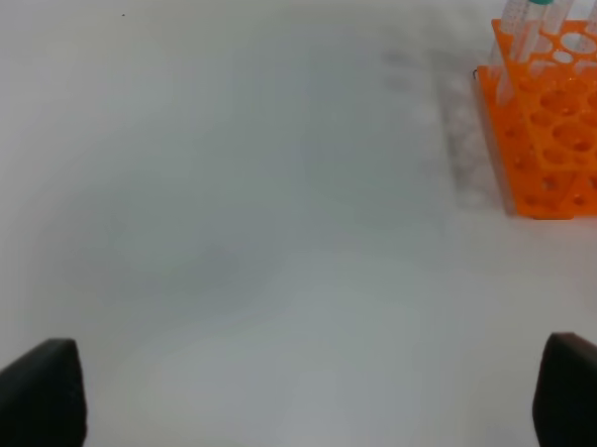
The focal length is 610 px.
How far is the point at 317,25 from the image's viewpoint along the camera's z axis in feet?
1.956

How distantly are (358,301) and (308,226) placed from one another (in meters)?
0.070

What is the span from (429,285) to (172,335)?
0.175m

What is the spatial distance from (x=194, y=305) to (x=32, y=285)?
109 millimetres

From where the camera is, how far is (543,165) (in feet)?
1.387

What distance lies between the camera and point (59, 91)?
0.526 m

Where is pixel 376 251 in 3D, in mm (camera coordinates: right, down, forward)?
(55, 20, 435)

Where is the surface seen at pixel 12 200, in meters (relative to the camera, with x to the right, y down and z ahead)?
(-0.209, -0.017, 0.452)

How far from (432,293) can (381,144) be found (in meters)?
0.142

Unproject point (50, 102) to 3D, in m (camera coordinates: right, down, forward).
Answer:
(-0.208, -0.101, 0.518)

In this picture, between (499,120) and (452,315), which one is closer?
(452,315)

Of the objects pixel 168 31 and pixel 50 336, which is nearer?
pixel 50 336

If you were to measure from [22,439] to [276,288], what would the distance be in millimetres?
330

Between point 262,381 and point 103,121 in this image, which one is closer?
point 262,381

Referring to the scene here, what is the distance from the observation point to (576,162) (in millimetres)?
434

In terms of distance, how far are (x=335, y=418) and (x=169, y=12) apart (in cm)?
42.6

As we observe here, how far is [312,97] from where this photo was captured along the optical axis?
533mm

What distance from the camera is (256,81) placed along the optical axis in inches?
21.40

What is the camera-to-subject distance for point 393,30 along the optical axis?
0.595m

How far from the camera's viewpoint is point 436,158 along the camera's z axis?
493 millimetres

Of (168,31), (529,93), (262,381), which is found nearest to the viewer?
(262,381)

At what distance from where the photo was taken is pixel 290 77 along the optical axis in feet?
1.798

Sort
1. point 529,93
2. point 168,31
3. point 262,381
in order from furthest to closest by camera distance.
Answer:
point 168,31 → point 529,93 → point 262,381
